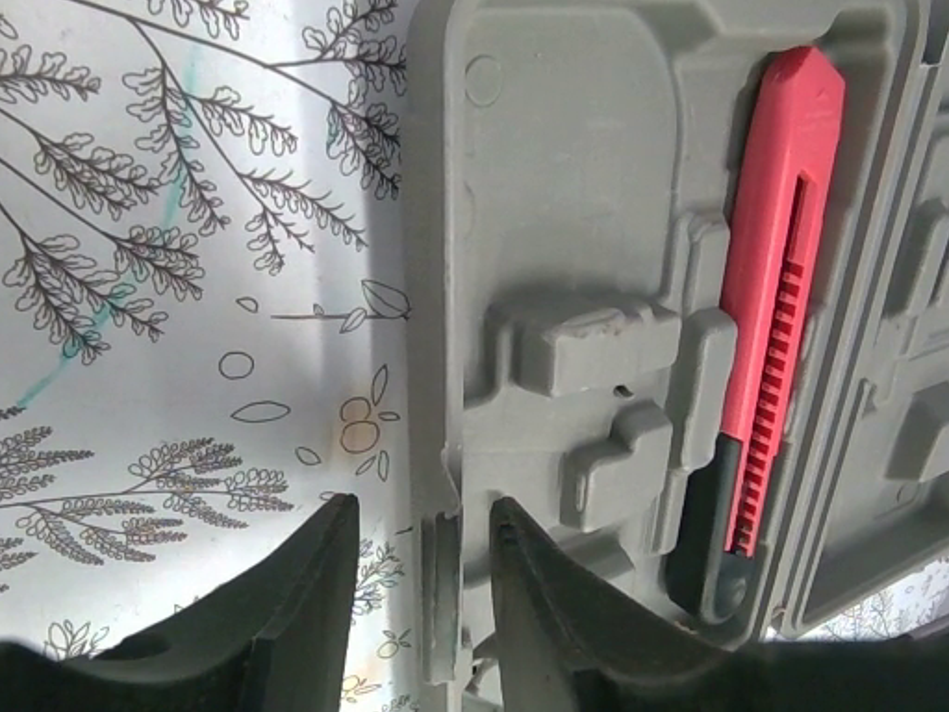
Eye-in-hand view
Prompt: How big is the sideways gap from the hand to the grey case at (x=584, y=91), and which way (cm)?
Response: My estimate is 3.3 cm right.

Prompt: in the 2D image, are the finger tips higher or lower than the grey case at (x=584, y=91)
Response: The finger tips are lower in the 2D image.

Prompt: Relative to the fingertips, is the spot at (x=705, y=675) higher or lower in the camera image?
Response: In the camera image, the spot at (x=705, y=675) appears lower than the fingertips.

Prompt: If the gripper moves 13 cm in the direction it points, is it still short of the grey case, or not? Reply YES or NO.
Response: NO

